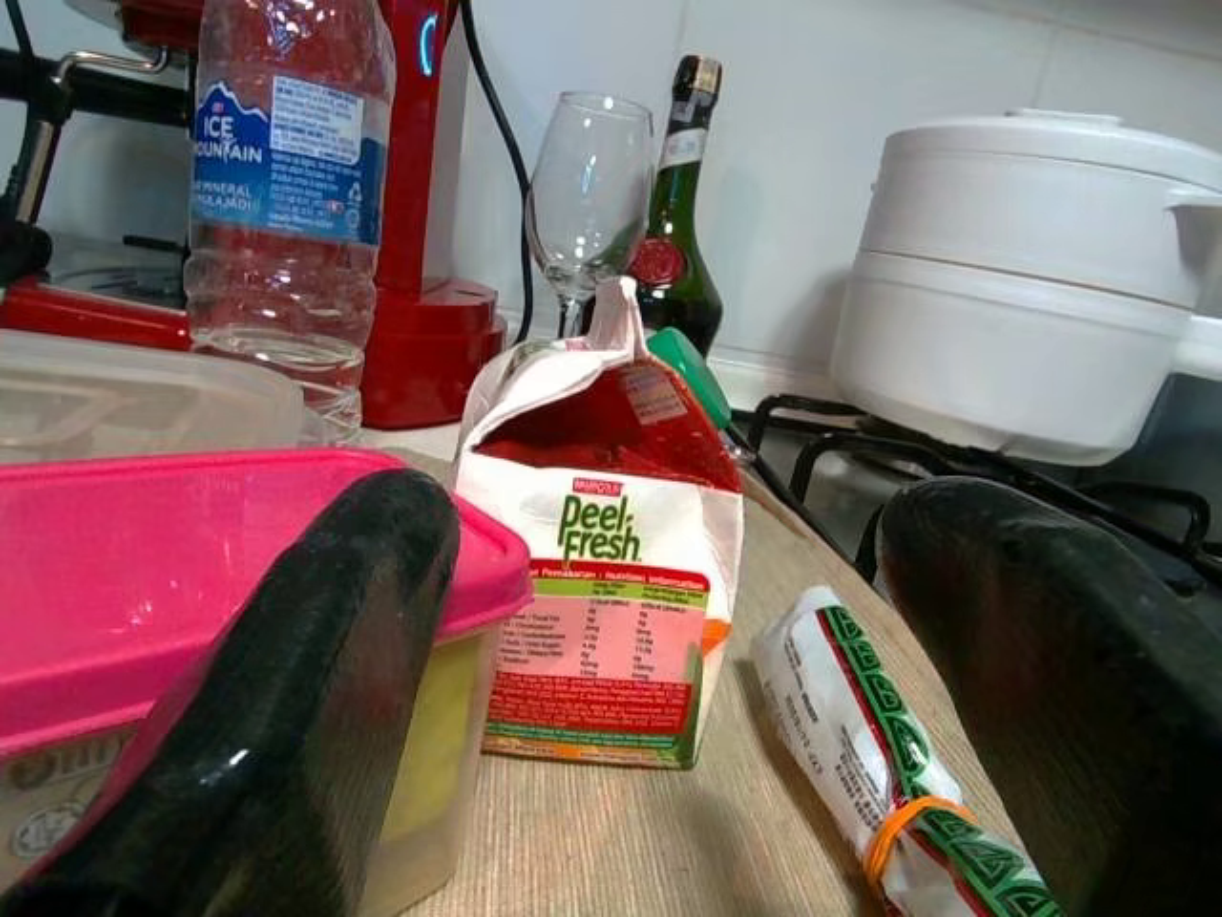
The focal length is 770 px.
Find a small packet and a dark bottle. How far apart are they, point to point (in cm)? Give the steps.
Small packet: pixel (842, 717), depth ≈ 16.5 cm
Dark bottle: pixel (676, 295), depth ≈ 49.9 cm
Offset across the image ≈ 16.0 cm
Depth offset = 49.9 - 16.5 = 33.4 cm
Total distance = √(offset across the image² + depth offset²) = √(16.0² + 33.4²) = 37.0 cm
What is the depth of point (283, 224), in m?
0.25
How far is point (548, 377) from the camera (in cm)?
16.0
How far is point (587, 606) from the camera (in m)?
0.16
